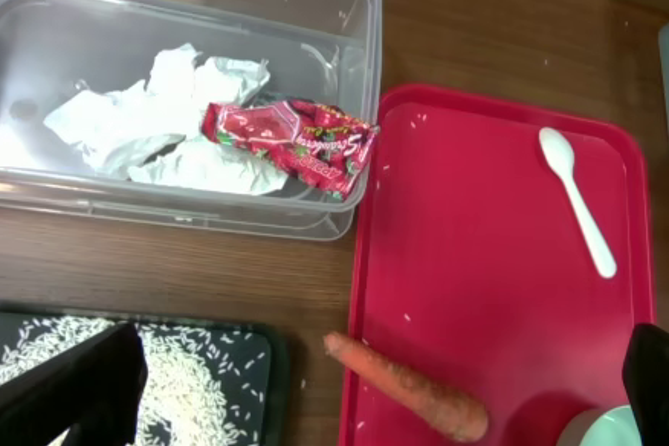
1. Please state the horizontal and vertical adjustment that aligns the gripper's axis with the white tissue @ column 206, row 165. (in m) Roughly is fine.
You'd move 0.14 meters to the left and 0.09 meters down.
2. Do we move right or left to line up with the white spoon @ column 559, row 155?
right
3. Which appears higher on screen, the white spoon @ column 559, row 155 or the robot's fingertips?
In the image, the white spoon @ column 559, row 155 appears higher than the robot's fingertips.
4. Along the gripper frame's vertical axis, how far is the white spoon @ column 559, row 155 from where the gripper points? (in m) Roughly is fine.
The gripper's vertical error to the white spoon @ column 559, row 155, expressed in its own frame, is 0.13 meters down.
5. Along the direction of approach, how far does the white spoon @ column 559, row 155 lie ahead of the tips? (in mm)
I'd say 376 millimeters.
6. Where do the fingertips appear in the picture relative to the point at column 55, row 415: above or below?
The fingertips appear above the point at column 55, row 415 in the picture.
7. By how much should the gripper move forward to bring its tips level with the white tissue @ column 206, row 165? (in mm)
273 millimeters or so.
